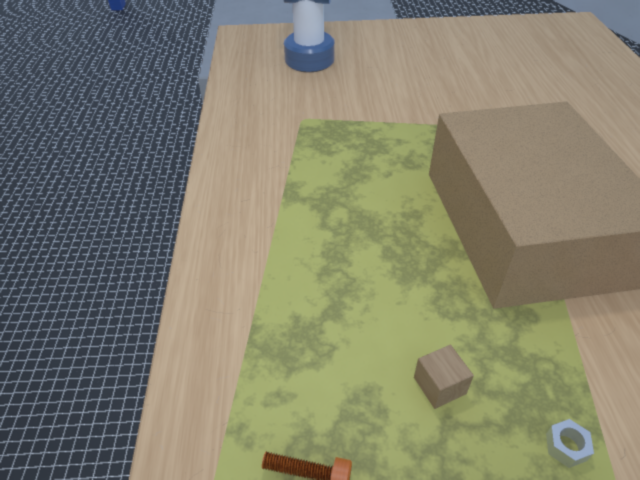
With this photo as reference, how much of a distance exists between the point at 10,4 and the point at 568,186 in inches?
147.66

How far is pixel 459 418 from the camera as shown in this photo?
0.38 metres

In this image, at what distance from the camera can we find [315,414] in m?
0.39

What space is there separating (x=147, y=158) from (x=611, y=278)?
6.203 ft

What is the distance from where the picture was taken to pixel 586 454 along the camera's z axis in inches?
13.70

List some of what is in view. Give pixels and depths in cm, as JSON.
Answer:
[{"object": "block", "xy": [443, 376], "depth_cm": 37.3}, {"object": "bolt", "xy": [307, 467], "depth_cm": 34.3}]

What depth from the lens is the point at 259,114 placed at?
67.9 cm

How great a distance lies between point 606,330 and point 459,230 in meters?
0.15

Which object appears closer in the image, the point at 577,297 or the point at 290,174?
the point at 577,297

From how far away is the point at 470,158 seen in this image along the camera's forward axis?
47.2 centimetres

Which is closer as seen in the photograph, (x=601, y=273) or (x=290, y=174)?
(x=601, y=273)

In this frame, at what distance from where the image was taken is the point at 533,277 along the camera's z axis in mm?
426

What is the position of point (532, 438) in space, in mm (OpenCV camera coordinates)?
(153, 143, 370)

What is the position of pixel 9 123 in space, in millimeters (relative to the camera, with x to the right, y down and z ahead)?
(-1350, -507, 2239)

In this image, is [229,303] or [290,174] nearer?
[229,303]

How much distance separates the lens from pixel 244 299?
463 mm

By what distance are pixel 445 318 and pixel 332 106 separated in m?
0.36

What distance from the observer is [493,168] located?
46.1cm
